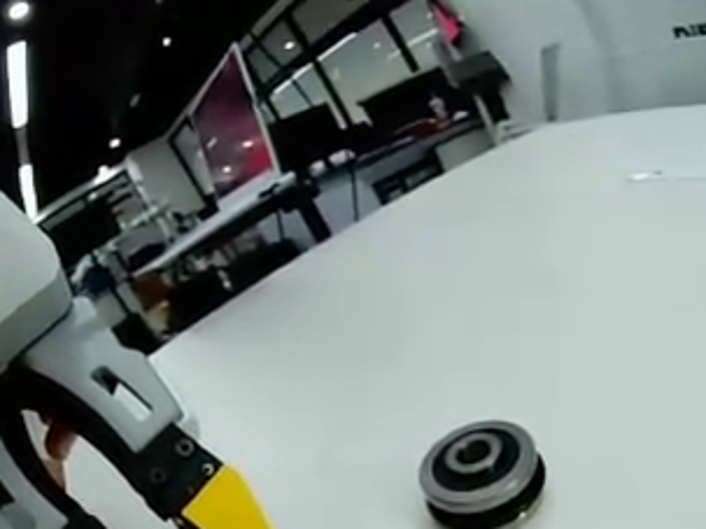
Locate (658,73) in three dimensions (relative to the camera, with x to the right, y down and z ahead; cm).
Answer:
(133.5, -94.6, 177.3)

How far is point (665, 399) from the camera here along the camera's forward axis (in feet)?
0.54

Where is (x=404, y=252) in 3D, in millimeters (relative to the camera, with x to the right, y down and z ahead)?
(53, -13, 510)

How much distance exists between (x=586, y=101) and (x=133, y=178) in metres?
4.52

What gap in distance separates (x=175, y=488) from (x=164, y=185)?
17.985 ft

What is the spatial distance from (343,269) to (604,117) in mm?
807

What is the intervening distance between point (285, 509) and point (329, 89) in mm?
4620

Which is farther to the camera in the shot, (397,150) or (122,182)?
(122,182)

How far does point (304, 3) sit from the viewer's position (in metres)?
4.14

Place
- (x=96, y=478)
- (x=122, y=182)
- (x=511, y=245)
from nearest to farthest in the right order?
1. (x=96, y=478)
2. (x=511, y=245)
3. (x=122, y=182)

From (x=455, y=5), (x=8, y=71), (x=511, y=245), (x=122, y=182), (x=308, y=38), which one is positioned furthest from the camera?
(x=122, y=182)

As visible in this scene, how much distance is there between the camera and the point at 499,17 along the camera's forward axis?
2.21 meters

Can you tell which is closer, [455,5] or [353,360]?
[353,360]

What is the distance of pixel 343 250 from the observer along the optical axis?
2.117ft

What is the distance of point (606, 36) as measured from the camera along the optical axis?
6.188 feet

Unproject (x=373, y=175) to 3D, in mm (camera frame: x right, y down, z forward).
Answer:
(100, -411, 2245)

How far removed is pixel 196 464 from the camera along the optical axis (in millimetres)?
128

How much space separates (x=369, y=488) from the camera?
7.39 inches

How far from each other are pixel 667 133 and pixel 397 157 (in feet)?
5.56

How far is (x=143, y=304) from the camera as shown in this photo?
376.7cm

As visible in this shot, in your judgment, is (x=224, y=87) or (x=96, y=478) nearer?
(x=96, y=478)

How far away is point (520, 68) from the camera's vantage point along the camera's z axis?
2261 millimetres

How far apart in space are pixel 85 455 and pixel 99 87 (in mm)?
4229
